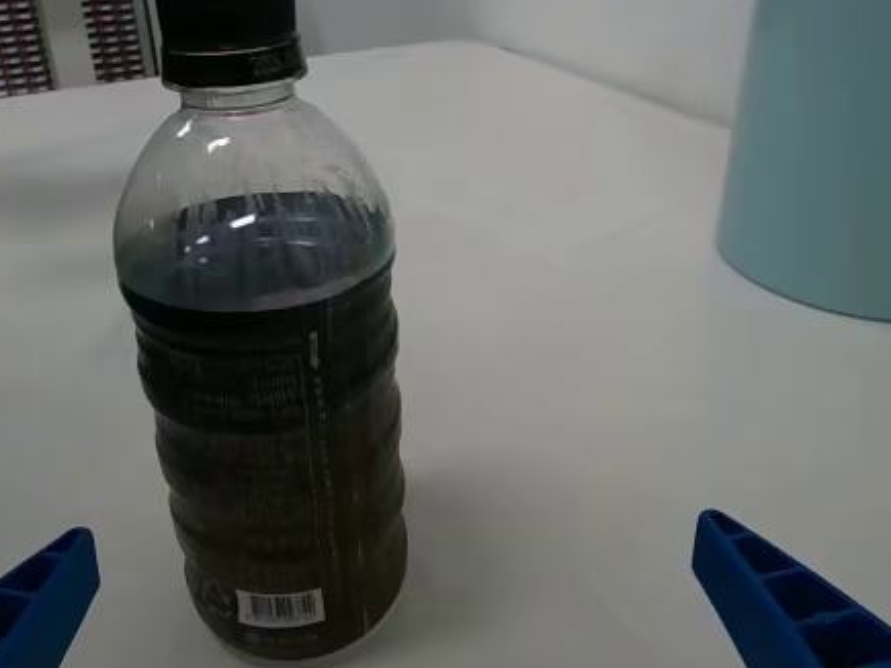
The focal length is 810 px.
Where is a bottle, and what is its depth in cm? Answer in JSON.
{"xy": [255, 265], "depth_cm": 17.1}
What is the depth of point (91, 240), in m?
0.497
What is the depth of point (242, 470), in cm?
19.2
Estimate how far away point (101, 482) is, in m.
0.303
